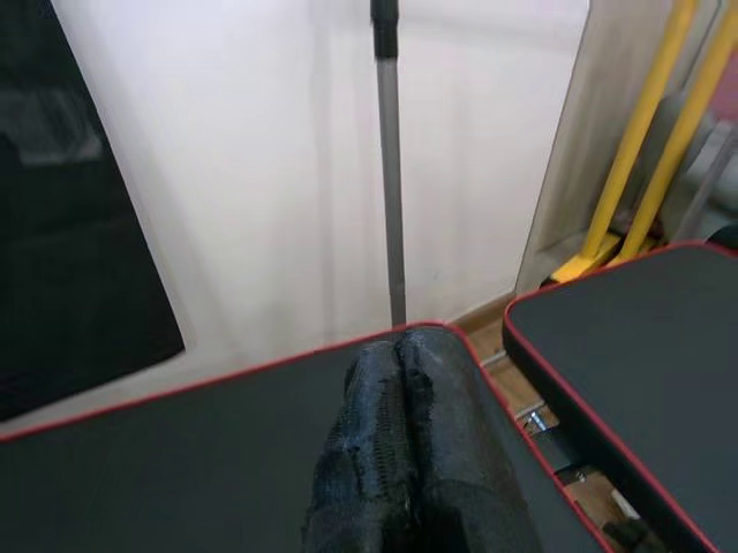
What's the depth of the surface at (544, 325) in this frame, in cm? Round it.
approximately 46cm

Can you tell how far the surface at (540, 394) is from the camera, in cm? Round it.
approximately 44cm

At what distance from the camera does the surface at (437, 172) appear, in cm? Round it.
approximately 79cm

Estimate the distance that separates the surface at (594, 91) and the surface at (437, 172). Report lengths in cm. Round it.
approximately 53cm

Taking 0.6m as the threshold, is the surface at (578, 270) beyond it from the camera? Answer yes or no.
yes

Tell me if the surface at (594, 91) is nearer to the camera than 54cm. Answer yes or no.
no

